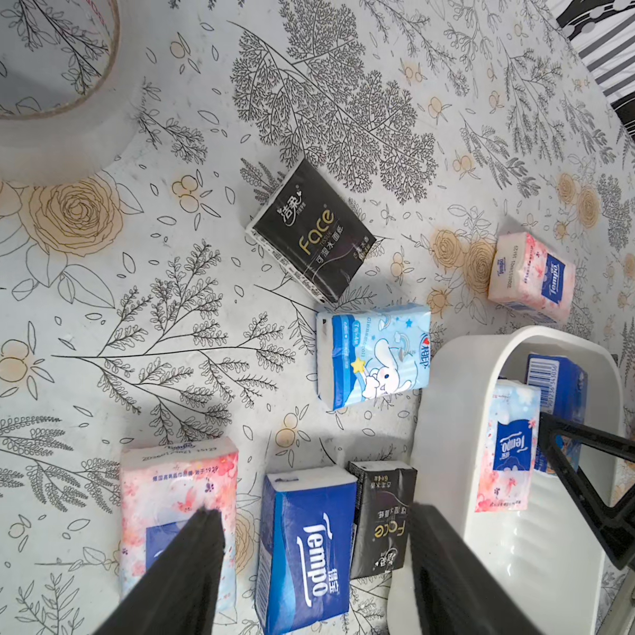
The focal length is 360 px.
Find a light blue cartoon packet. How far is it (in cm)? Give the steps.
Pixel: (375, 345)
Edge pixels: (370, 312), (378, 396)
Span in pixels = √((378 − 370)² + (396 − 312)²) = 84 px
True span ≈ 4.9 cm
Distance = focal length × true span / span in pixels = 360 × 4.9 / 84 = 21.0 cm
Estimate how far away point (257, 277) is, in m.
0.206
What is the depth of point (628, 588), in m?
0.420
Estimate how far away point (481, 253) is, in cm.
29.3
